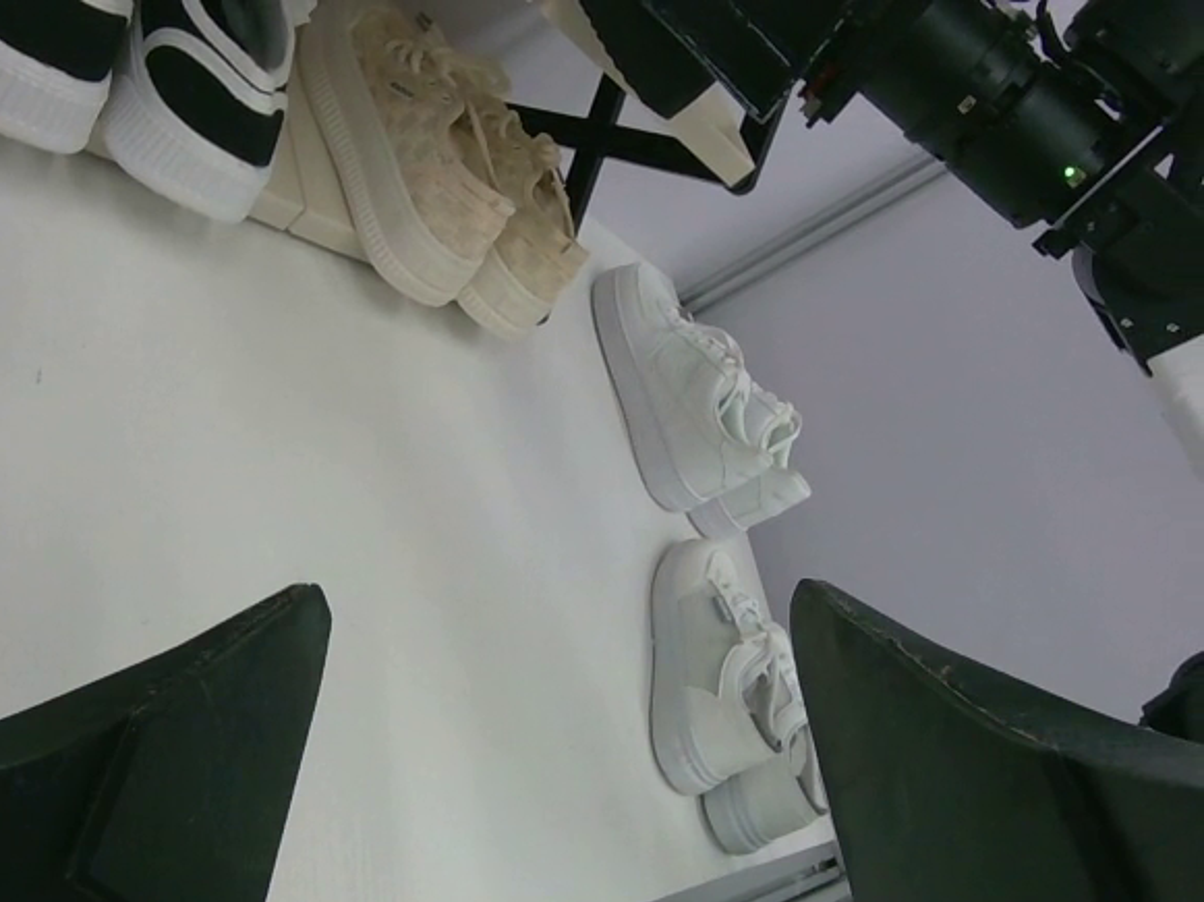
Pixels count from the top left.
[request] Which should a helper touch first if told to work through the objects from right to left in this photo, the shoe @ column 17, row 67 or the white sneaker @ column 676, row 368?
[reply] the white sneaker
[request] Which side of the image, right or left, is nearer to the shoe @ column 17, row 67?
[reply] left
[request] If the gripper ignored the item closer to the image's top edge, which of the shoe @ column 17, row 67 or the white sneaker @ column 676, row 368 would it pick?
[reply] the white sneaker
